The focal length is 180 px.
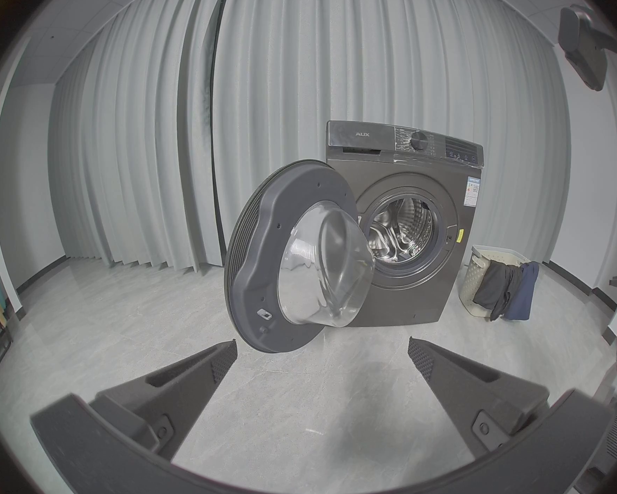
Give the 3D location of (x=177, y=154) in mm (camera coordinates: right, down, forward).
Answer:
(-794, -555, 894)

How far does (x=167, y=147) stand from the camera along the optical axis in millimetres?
890

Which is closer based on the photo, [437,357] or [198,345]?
[437,357]

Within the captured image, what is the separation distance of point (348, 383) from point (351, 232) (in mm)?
542

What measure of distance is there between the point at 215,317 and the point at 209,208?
0.70m

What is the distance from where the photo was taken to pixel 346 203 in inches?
18.33

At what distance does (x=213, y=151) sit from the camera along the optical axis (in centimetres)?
100.1

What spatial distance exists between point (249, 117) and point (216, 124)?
215 mm

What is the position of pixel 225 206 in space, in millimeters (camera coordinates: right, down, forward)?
(-543, -263, 1130)

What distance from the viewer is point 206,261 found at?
1321mm

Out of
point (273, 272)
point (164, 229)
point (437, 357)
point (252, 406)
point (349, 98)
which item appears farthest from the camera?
point (164, 229)

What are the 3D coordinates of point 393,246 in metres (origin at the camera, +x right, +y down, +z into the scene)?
(0.451, -0.004, 0.912)

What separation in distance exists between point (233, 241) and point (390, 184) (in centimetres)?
51.6

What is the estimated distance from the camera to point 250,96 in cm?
86.8

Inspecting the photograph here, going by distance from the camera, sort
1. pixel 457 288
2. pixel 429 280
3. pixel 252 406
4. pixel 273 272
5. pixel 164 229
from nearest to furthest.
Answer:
1. pixel 273 272
2. pixel 252 406
3. pixel 429 280
4. pixel 457 288
5. pixel 164 229

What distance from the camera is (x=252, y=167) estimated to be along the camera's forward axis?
104.1 centimetres

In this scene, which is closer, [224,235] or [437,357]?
[437,357]

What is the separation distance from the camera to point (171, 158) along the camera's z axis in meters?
0.91

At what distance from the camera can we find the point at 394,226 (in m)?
0.87

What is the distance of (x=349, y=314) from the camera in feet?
1.19

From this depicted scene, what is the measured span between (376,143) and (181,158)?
111.3cm

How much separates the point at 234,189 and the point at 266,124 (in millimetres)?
461

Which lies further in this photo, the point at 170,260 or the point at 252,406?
the point at 170,260
